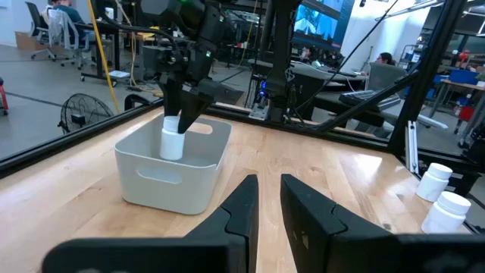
Which side of the white bottle cap near [170, 120], right or left as the camera sees it, would you poke so that it slides farther from the round cap near [453, 203]? -> Right.
If you cropped rows off the top of the photo one at a time, which of the white bottle cap near [170, 120] or the round cap near [453, 203] would disappear first? -> The white bottle cap.
To tow the round cap near [453, 203] farther from the white bottle cap near [170, 120], which way should the robot drag it, left or right? -> Right.
